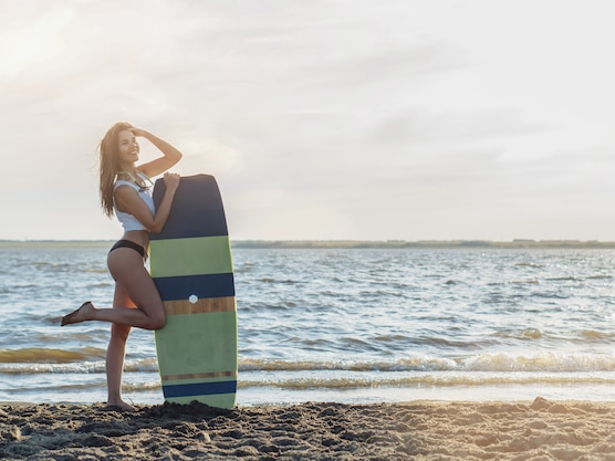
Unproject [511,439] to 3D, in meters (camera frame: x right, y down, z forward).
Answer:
(1.16, 1.19, 4.14)

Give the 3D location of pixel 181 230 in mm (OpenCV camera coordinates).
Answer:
(-894, 0, 5183)

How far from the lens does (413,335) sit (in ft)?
35.5

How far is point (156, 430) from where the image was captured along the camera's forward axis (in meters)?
4.40

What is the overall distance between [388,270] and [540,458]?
3044cm

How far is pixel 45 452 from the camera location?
3.88 metres

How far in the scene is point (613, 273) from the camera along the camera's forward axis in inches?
1374

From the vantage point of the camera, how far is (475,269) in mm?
37102

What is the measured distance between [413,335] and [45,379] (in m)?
5.32

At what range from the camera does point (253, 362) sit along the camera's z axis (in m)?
8.51

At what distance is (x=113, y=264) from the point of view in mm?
4834

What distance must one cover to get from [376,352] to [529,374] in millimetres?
2115

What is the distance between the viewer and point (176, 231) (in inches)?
204

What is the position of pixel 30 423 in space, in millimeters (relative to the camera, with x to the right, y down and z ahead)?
(-1751, 1223, 4597)

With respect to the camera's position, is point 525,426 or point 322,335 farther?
point 322,335

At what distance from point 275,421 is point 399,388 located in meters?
2.80

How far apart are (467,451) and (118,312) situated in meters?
2.39

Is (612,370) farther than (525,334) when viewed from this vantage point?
No

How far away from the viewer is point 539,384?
7.53m

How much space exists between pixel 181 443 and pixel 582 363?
5.99 metres

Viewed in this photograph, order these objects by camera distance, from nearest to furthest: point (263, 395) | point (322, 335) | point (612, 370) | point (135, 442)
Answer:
point (135, 442), point (263, 395), point (612, 370), point (322, 335)

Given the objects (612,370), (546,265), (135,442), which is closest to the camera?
(135,442)

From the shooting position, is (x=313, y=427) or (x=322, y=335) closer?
(x=313, y=427)
